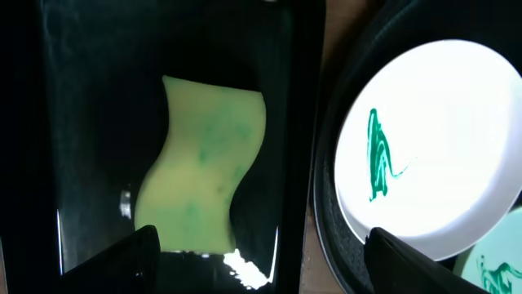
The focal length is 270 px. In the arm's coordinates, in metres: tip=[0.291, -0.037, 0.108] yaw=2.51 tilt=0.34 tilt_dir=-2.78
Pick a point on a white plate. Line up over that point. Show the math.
White plate: pixel (443, 94)
Spot straight below the gripper: (237, 175)
Error right in the picture ≈ 0.179 m
Error up in the picture ≈ 0.058 m
Picture right, in the arm's axes = (cos(yaw), sin(yaw)) = (cos(2.51), sin(2.51)) = (-0.807, 0.590)
Picture up, in the arm's axes = (-sin(yaw), cos(yaw)) = (-0.590, -0.807)
Move = error right × picture right + error up × picture up = 0.179 × (-0.807, 0.590) + 0.058 × (-0.590, -0.807) = (-0.179, 0.059) m
New position = tip + move = (0.291, -0.037) + (-0.179, 0.059) = (0.112, 0.022) m
Length of the move = √((-0.179)² + 0.059²) = 0.188 m
Lined up to begin with (within 0.02 m)? 0.188 ≥ 0.02, so no
